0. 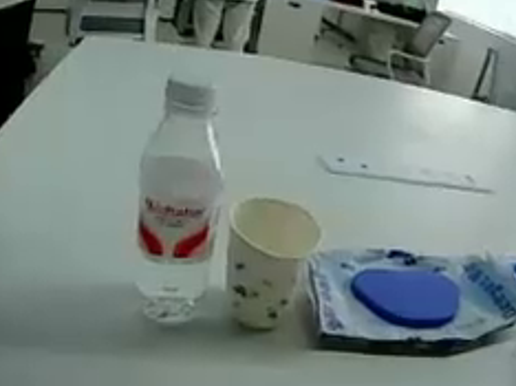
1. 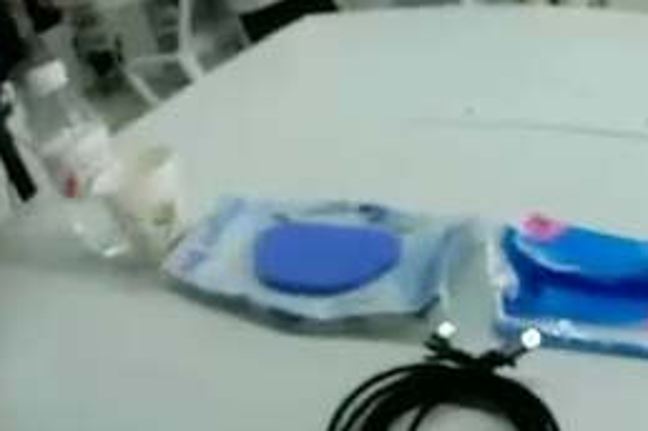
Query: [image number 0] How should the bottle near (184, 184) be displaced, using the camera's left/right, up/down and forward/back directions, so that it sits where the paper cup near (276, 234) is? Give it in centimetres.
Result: 4.9 to the right; 3.2 down; 8.3 forward
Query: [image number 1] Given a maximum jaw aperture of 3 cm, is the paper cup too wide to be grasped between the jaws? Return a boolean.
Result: True
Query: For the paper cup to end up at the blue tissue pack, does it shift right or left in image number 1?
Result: right
